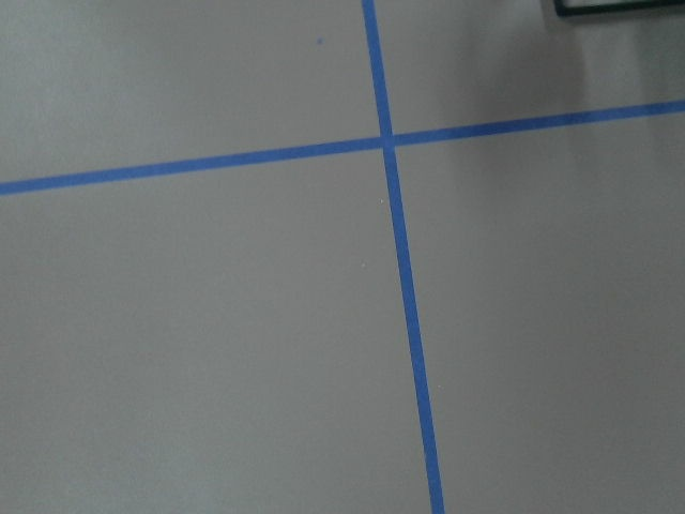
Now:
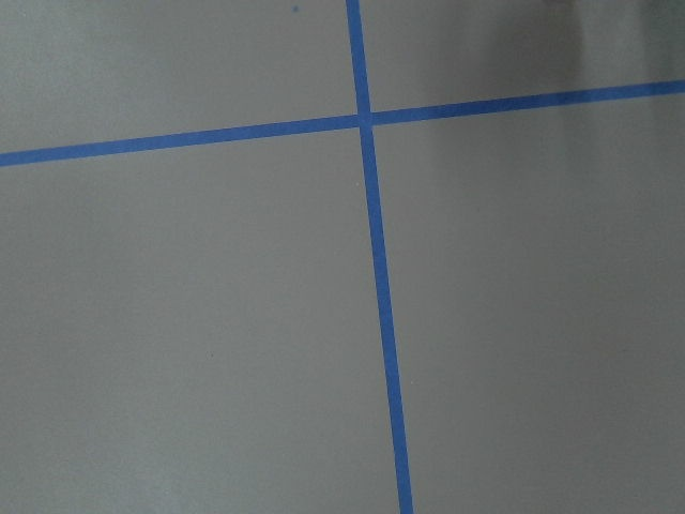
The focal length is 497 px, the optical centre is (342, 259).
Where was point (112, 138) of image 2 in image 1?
[149, 162]
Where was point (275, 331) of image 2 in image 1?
[308, 341]
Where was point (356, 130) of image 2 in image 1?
[380, 150]
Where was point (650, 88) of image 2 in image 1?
[647, 108]
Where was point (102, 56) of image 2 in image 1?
[138, 85]
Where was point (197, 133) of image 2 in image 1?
[230, 156]
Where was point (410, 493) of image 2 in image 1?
[441, 493]
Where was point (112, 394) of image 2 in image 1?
[152, 407]
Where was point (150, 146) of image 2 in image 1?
[185, 169]
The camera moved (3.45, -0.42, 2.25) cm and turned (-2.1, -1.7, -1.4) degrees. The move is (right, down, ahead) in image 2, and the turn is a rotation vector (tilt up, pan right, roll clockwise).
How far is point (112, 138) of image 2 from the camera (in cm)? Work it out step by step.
Same point in image 1: (149, 162)
Lens distortion: small
Without the rotation = (149, 162) rotated by (2.1, 1.7, 1.4) degrees = (167, 140)
Parallax in x = 167 - 112 = 55 px
Pixels from centre = 167 - 342 = -175 px
Depth = (focal length * move right - pixels from centre * move ahead) / parallax = (497 * 3.45 - (-175) * 2.25) / 55 = (1714.65 - (-393.75)) / 55 = 2108.4 / 55 = 38.3 cm
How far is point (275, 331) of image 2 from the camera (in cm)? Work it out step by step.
Same point in image 1: (308, 341)
Lens distortion: small
Without the rotation = (308, 341) rotated by (2.1, 1.7, 1.4) degrees = (321, 322)
Parallax in x = 321 - 275 = 46 px
Pixels from centre = 321 - 342 = -21 px
Depth = (focal length * move right - pixels from centre * move ahead) / parallax = (497 * 3.45 - (-21) * 2.25) / 46 = (1714.65 - (-47.25)) / 46 = 1761.9 / 46 = 38.3 cm
